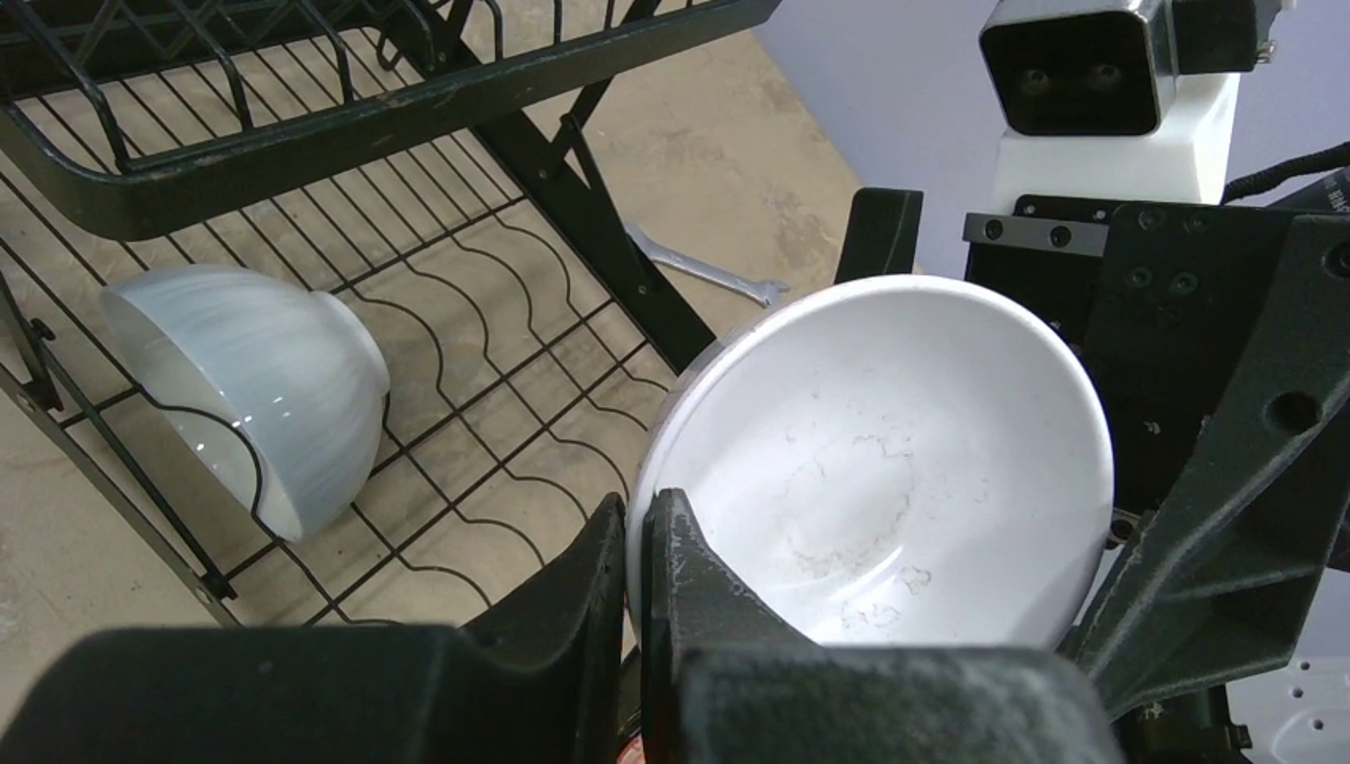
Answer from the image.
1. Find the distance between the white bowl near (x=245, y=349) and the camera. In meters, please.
0.230
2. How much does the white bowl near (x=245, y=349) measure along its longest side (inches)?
4.0
